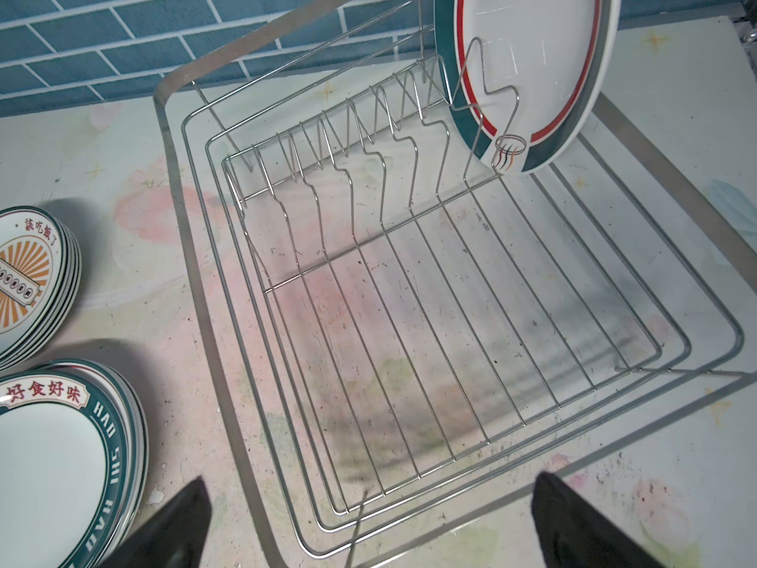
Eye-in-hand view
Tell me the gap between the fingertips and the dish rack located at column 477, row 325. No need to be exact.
240 millimeters
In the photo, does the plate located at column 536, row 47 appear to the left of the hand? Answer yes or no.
no
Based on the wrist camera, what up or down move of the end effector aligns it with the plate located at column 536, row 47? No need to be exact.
up: 140 millimeters
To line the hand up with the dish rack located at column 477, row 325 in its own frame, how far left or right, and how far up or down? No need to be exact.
right: 107 millimeters; down: 66 millimeters
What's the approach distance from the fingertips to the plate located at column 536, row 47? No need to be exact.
247 millimeters
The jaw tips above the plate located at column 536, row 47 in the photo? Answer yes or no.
no
